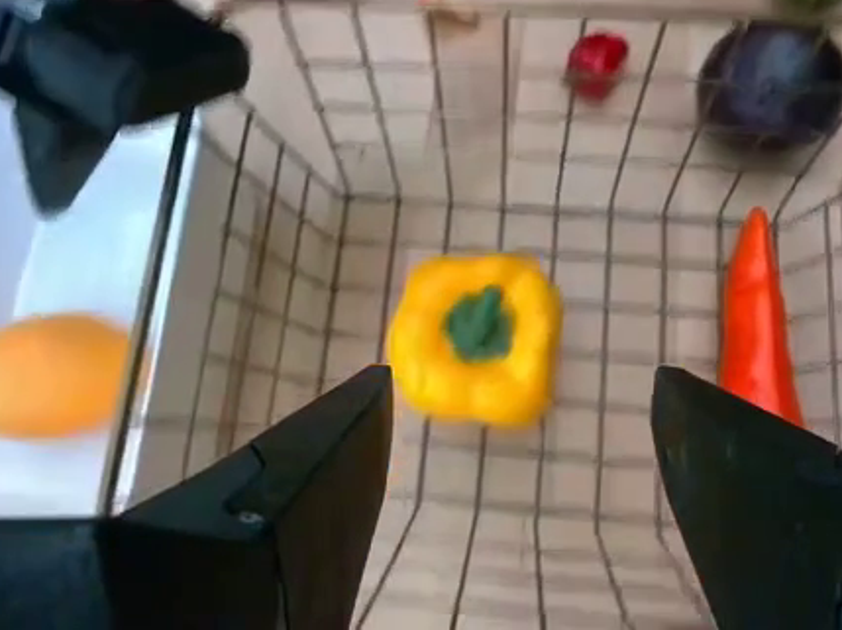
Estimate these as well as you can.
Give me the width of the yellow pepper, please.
Approx. 2.5 inches
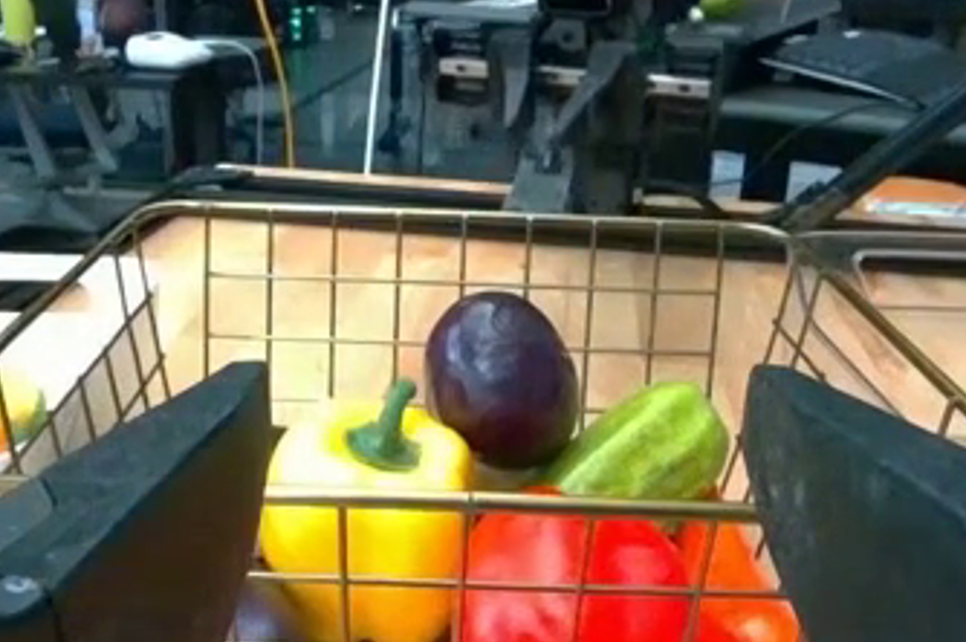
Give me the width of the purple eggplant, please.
Approx. 2.6 inches
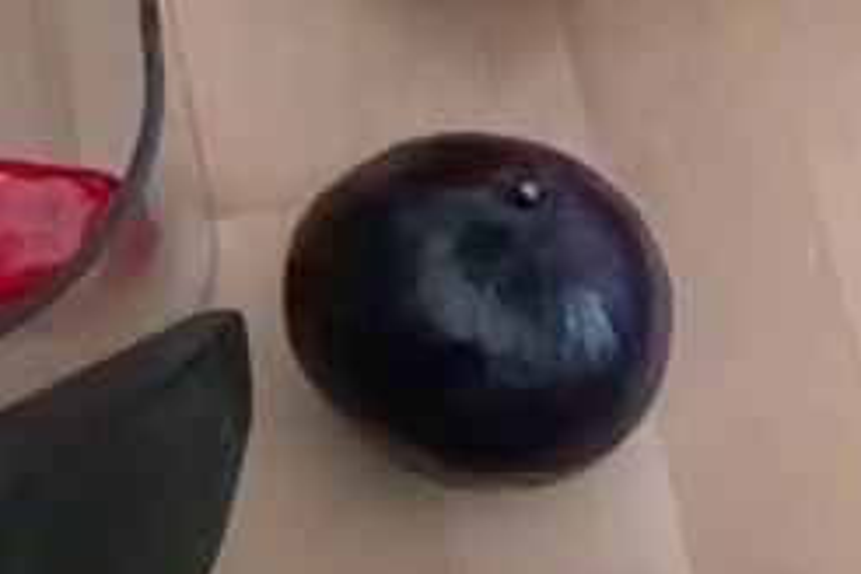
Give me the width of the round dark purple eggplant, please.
Approx. 2.6 inches
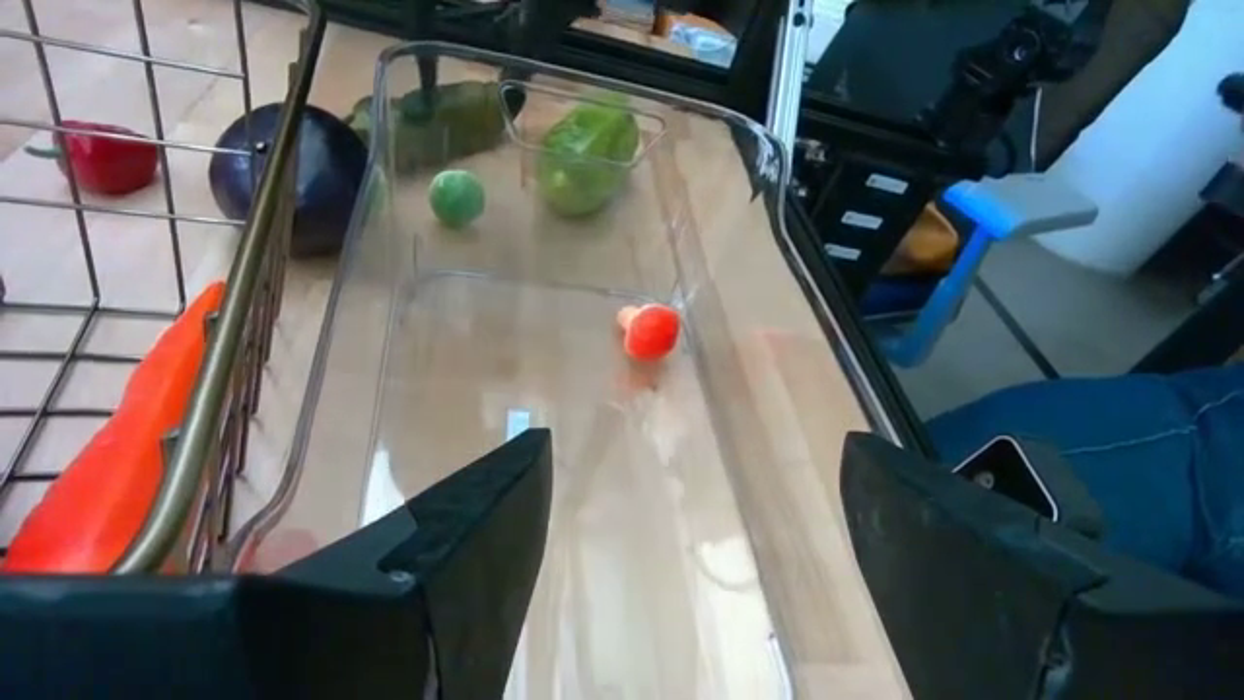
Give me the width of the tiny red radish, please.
Approx. 1.0 inches
